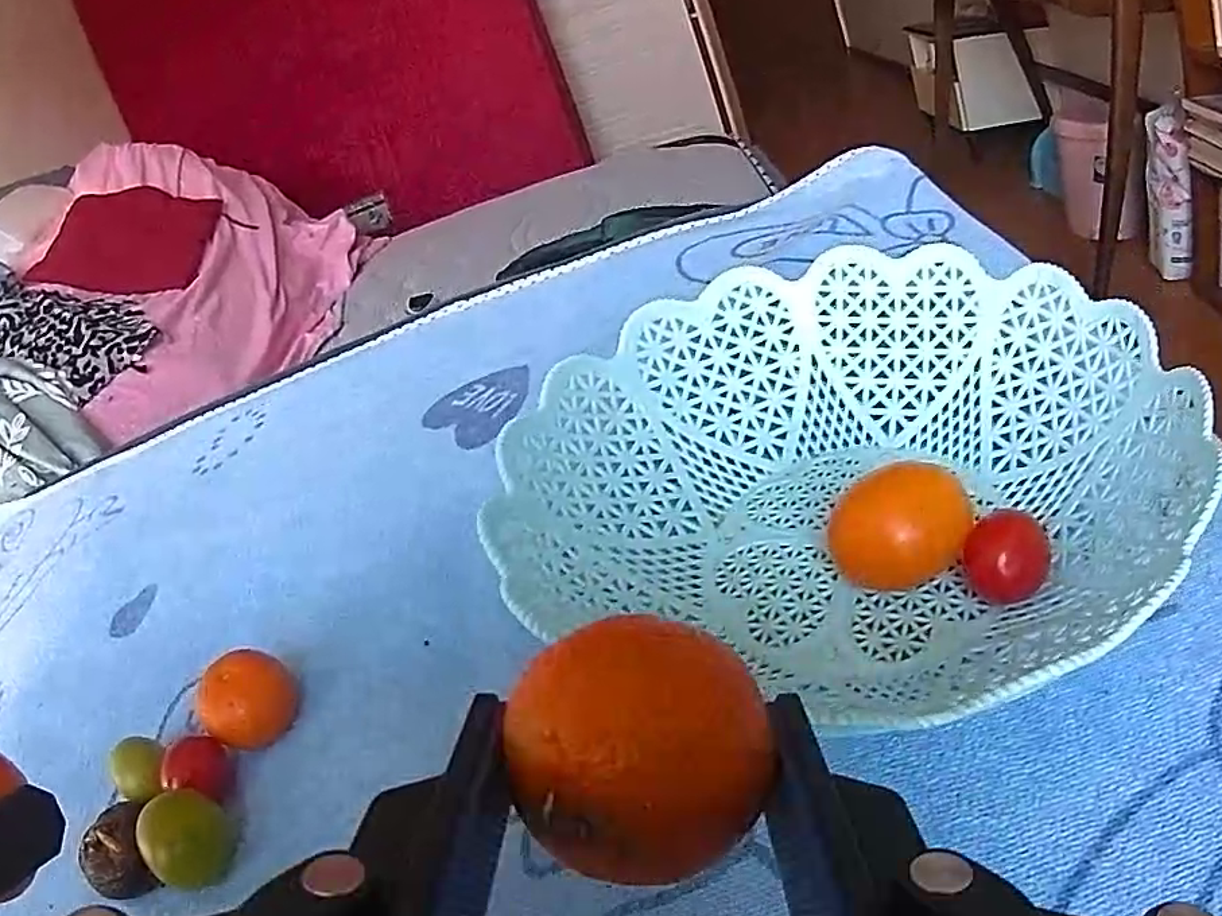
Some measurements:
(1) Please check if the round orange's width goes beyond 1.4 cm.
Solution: Yes
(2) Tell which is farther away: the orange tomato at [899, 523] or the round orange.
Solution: The orange tomato
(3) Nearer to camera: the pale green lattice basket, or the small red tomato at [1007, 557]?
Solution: The small red tomato
